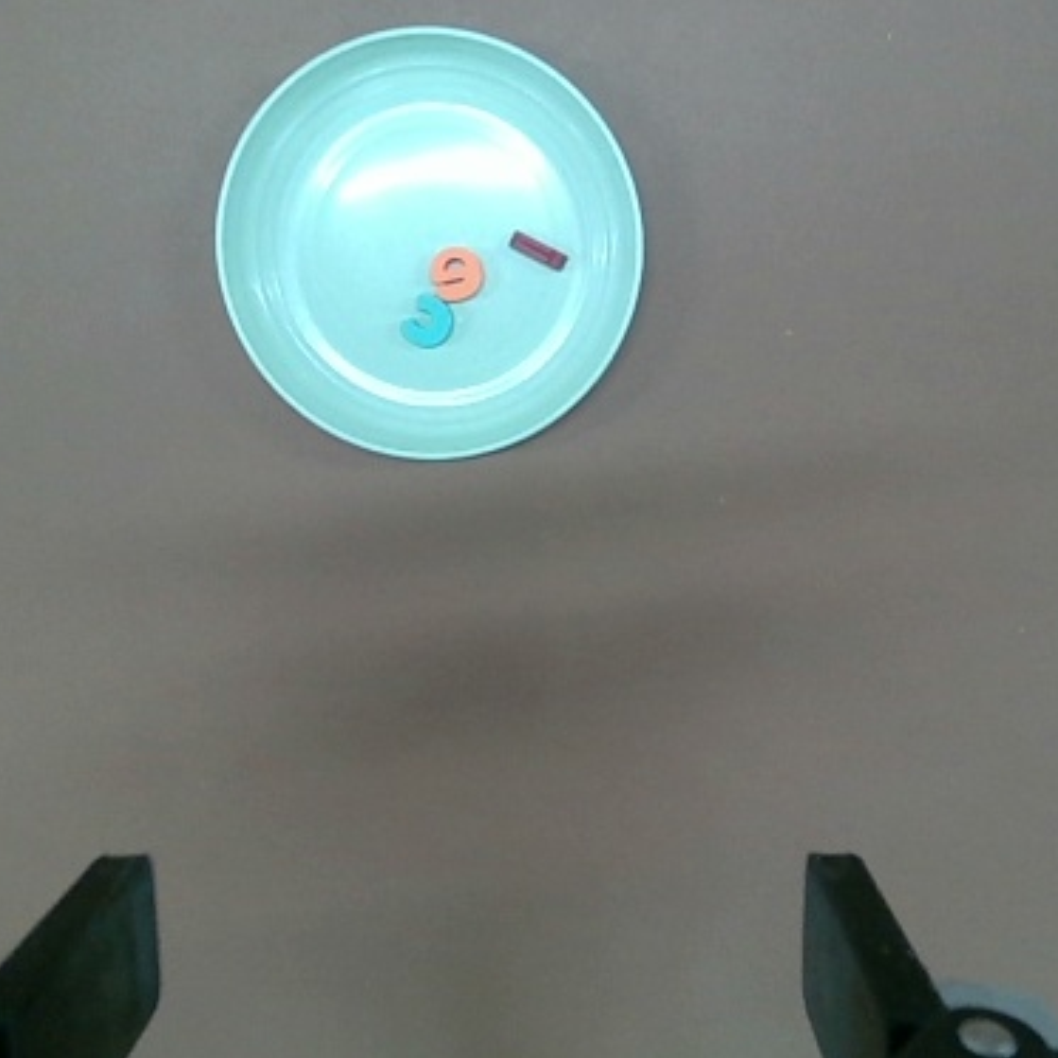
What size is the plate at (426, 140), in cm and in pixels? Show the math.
Real span ≈ 19.7 cm
Opposite edges: (429, 29), (429, 458)
Span in pixels = 458 − 29 = 429 px
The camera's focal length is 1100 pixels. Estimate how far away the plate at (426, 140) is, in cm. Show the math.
Depth = focal length × real span / span in pixels = 1100 × 19.7 / 429 = 50.5 cm
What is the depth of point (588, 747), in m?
0.58
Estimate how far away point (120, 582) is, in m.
0.56
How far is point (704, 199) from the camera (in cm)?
53.4
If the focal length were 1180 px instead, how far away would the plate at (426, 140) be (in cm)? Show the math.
Depth = focal length × real span / span in pixels = 1180 × 19.7 / 429 = 54.2 cm
